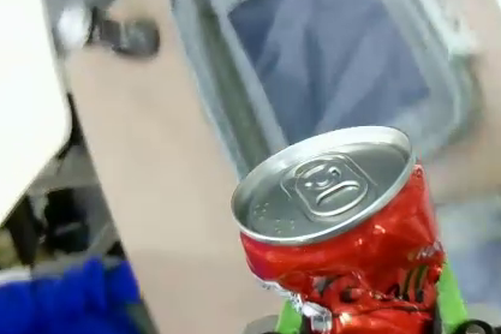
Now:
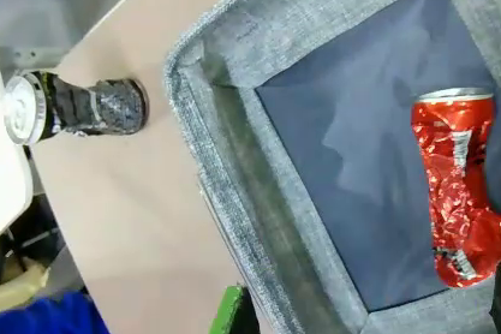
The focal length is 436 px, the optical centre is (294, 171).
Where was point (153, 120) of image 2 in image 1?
[162, 50]
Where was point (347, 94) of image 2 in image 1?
[284, 8]
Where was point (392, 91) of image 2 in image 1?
[311, 3]
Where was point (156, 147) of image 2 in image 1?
[164, 65]
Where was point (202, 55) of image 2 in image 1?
out of view
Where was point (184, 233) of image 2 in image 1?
[179, 125]
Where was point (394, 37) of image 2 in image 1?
out of view
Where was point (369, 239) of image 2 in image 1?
[299, 105]
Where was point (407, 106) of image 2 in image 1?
[321, 10]
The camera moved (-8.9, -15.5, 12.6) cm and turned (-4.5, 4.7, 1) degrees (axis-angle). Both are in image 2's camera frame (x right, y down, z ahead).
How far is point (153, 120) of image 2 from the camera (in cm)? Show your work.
In image 1: (162, 50)
Lens distortion: too large to triangulate
Depth ~ 39.0 cm
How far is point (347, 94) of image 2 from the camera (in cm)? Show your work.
In image 1: (284, 8)
Lens distortion: too large to triangulate
Depth ~ 30.9 cm
